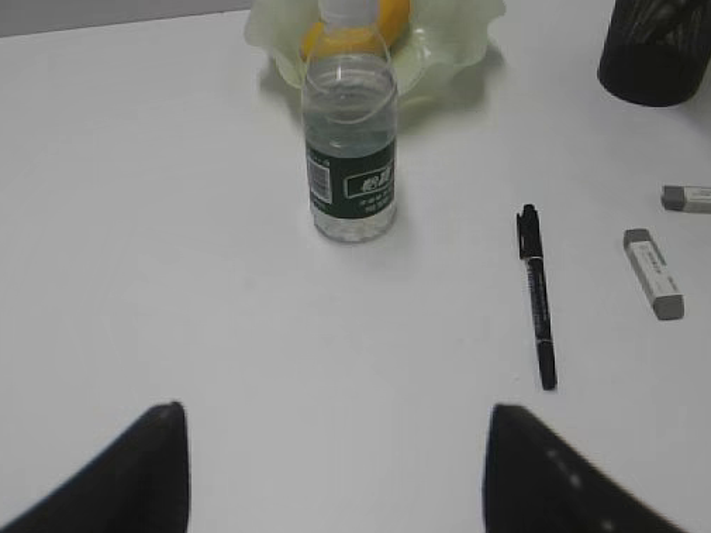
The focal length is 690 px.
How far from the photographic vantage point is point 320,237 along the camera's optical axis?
1.580 feet

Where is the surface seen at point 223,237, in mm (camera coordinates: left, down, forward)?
(93, -20, 484)

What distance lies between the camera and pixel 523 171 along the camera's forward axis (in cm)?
52.0

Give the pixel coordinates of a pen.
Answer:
(537, 295)

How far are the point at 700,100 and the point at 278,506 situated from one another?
17.83 inches

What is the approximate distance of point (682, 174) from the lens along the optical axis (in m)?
0.51

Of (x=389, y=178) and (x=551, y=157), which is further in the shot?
(x=551, y=157)

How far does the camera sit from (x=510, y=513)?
10.6cm

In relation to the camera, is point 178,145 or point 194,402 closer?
point 194,402

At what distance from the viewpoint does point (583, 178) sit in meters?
0.51

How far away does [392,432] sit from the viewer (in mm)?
383

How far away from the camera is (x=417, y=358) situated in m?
0.41

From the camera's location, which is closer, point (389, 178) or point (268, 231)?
point (389, 178)

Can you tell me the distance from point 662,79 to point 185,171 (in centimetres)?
37.2

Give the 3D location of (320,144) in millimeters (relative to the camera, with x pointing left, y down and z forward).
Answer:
(21, -74, 419)

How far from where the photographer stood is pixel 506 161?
1.732 feet

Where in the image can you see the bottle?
(349, 138)

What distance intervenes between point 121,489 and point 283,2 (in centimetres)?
57.9

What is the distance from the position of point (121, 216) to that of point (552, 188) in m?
0.31
